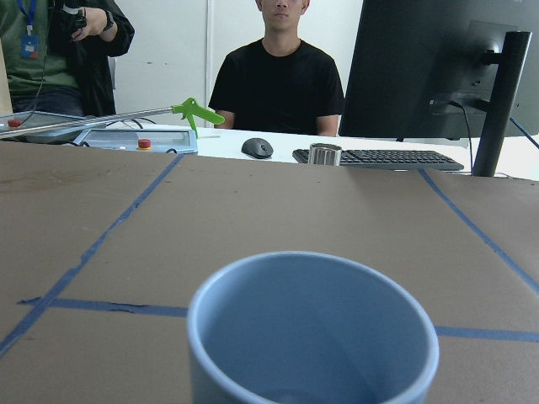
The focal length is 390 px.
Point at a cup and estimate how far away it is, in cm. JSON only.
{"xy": [290, 327], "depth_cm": 16.1}
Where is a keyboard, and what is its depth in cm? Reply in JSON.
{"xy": [367, 159], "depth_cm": 102.0}
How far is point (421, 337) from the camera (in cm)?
12.7
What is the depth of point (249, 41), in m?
2.377
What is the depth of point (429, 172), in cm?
64.9
